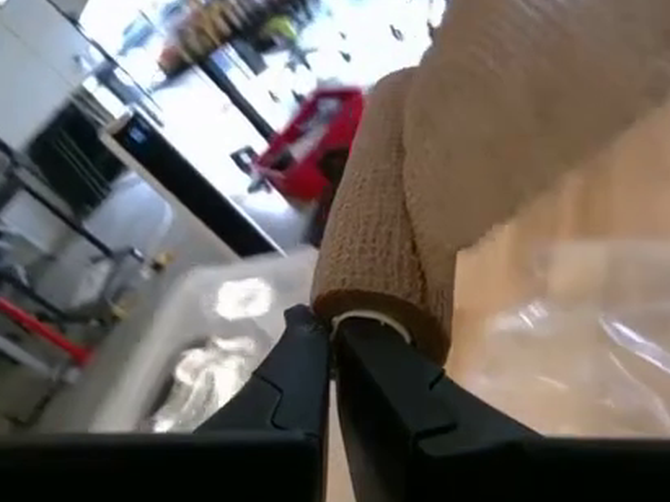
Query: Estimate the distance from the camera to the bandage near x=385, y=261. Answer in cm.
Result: 10.7cm
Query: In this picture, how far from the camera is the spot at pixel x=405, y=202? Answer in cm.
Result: 12.0cm
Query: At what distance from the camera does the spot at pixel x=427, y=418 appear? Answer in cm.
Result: 6.5cm
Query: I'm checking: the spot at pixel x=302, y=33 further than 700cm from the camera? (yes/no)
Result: no
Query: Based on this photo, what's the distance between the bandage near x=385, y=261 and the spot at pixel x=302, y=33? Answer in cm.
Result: 358.7cm
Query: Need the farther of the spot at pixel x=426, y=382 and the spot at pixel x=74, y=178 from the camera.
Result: the spot at pixel x=74, y=178
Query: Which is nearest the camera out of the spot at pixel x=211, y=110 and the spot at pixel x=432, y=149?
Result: the spot at pixel x=432, y=149
